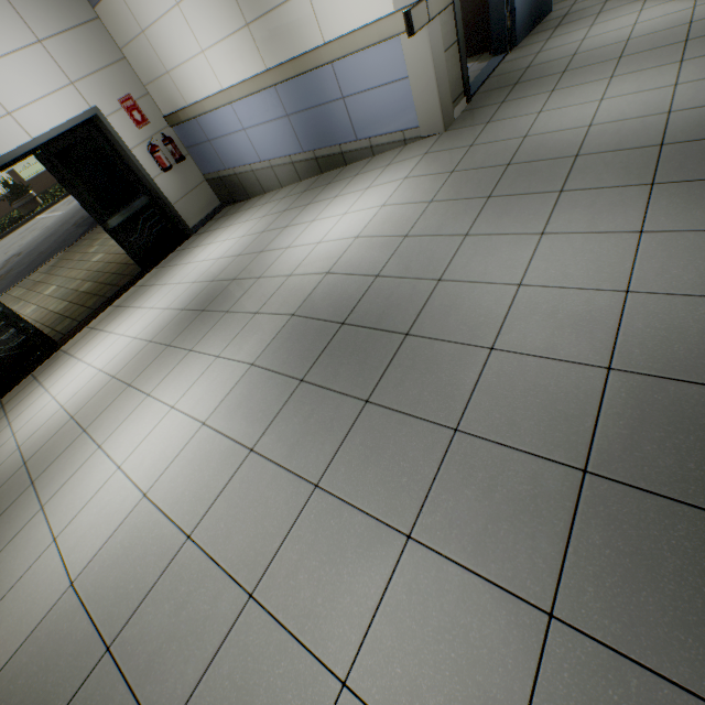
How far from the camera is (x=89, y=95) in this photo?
5.37 m

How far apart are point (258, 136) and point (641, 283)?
5.60 meters

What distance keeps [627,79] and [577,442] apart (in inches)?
148

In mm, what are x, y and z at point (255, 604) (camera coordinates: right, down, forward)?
(-398, 1026, 1438)

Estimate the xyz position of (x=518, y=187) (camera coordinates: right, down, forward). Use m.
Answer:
(1.28, -1.27, 2.72)

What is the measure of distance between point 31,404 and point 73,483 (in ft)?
8.56

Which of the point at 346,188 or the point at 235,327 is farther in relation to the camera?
the point at 346,188

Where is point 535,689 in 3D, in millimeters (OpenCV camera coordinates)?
(524, 962, 1008)

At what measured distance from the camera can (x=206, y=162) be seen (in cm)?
659

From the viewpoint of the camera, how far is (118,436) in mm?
2695

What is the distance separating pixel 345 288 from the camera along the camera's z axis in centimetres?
269

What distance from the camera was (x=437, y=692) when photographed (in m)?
1.08

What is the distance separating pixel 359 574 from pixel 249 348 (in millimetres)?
1777

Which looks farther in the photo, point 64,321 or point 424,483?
point 64,321

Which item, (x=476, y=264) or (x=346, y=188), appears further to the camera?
(x=346, y=188)

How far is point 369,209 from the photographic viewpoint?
346 cm

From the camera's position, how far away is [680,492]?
1.17 m

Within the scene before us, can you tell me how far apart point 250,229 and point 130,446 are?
3582mm

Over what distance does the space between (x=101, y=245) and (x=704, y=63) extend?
1135 cm

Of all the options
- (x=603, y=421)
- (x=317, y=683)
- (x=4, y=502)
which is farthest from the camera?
(x=4, y=502)

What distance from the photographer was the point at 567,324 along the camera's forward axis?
1.76 meters

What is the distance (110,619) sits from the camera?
5.33ft

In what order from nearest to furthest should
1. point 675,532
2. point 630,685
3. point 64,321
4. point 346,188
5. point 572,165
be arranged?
1. point 630,685
2. point 675,532
3. point 572,165
4. point 346,188
5. point 64,321
